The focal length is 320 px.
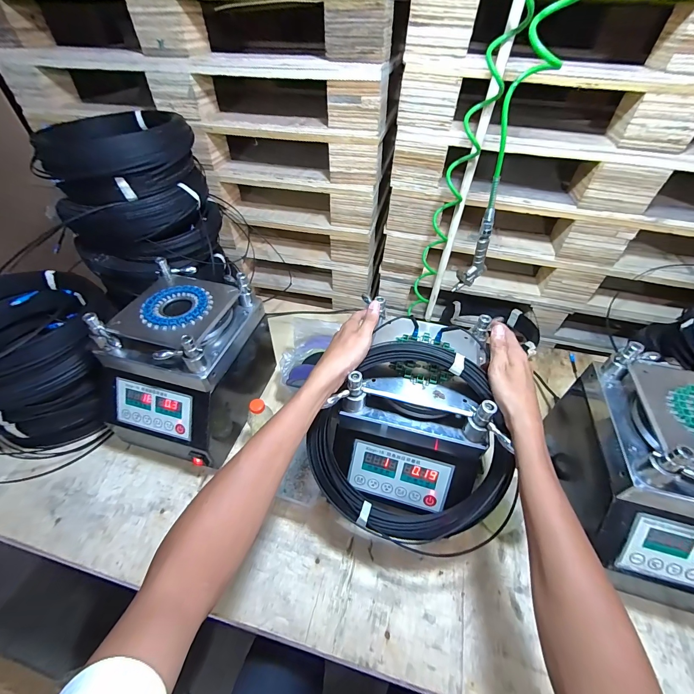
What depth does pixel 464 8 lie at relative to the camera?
0.577 m

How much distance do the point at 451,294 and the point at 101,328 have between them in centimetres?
89.7

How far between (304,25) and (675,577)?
192.1 centimetres

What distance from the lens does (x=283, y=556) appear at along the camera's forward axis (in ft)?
1.792

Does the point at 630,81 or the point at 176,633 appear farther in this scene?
the point at 630,81

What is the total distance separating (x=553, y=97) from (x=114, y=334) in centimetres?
125.0

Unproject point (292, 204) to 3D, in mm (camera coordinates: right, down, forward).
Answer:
(-177, -463, 1037)

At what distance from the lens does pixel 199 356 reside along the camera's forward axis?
505 millimetres

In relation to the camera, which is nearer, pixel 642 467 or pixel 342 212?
pixel 642 467

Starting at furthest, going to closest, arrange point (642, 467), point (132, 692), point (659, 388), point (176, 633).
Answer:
point (659, 388)
point (642, 467)
point (176, 633)
point (132, 692)

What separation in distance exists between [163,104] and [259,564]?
107.8cm

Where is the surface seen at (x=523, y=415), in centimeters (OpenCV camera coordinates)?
(21.1, 8.2, 38.1)

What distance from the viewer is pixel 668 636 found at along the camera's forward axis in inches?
19.02

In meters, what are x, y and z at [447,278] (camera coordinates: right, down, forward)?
(0.290, -0.199, 0.925)

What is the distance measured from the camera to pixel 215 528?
12.28 inches

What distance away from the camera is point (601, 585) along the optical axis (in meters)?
0.288

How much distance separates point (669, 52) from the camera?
1.815 feet

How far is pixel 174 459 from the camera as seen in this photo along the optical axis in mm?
660

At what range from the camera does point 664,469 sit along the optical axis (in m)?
0.387

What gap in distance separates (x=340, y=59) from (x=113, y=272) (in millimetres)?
755

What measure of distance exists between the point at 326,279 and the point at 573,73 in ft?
2.781

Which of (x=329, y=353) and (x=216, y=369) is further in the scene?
(x=216, y=369)

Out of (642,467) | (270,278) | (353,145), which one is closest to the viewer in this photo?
(642,467)
